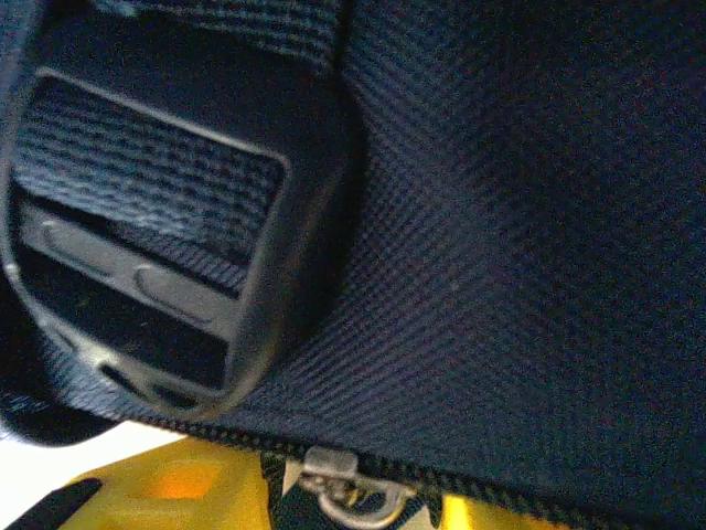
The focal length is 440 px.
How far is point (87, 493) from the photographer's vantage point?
0.197 ft

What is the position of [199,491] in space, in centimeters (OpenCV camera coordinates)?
(-2.5, 3.6, 7.0)

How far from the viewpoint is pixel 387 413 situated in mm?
59

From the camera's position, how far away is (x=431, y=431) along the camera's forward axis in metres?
0.06

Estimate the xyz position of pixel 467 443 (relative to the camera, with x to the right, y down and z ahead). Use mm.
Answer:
(15, 22, 56)

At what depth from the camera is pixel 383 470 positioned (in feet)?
0.20

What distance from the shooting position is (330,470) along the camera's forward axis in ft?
0.20

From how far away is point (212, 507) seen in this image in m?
0.06

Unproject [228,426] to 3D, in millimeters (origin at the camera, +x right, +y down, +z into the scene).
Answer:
(-19, 24, 65)

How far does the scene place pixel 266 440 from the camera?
64 millimetres

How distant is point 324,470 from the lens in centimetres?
6.2

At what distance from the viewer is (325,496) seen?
2.58 inches
